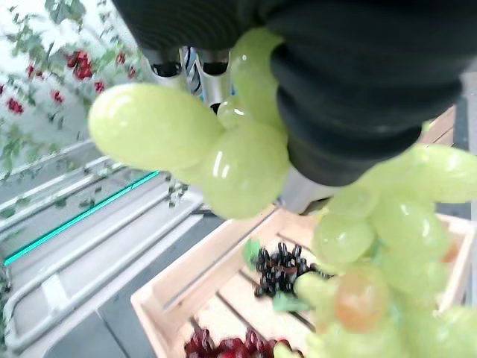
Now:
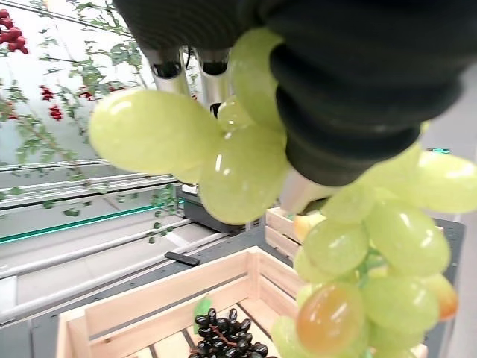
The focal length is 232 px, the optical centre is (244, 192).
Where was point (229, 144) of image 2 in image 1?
moved
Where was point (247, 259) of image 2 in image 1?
hidden
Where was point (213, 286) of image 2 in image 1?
[252, 227]
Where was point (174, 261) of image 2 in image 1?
[202, 215]
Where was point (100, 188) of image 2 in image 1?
[102, 171]
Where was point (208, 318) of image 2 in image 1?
[262, 258]
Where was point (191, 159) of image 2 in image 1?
moved
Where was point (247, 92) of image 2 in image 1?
moved
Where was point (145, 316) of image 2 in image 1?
[204, 271]
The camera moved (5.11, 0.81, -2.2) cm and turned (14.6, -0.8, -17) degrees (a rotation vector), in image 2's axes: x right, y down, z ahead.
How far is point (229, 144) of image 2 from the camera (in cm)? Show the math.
Match in image 1: it moved, so can't triangulate
Depth: about 8.4 cm
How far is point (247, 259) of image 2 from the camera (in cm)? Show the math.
Match in image 1: hidden, so can't triangulate
Depth: about 57.3 cm
